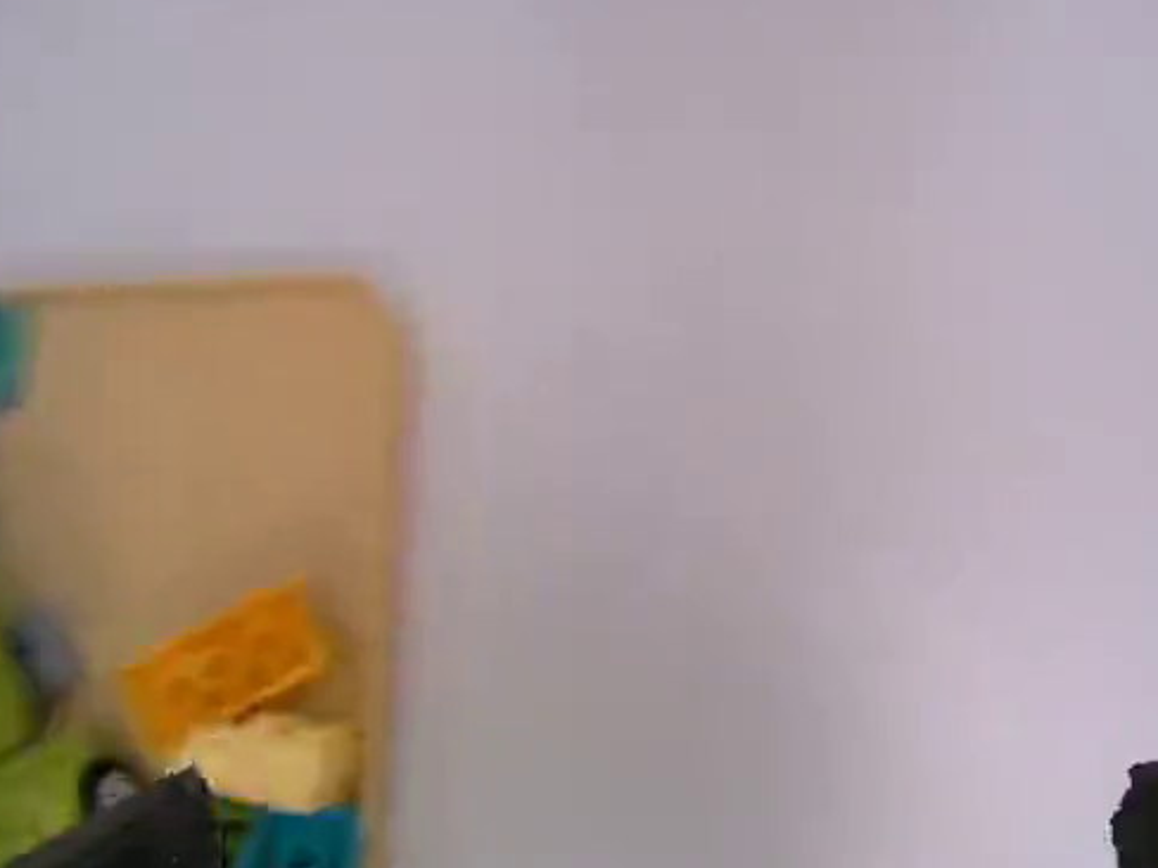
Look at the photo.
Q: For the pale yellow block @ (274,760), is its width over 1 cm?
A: Yes
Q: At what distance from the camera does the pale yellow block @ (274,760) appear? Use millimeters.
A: 279
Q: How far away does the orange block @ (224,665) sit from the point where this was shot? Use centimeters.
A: 29.6
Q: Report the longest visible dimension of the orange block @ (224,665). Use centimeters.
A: 6.5
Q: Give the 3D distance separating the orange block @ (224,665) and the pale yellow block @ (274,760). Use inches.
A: 1.5
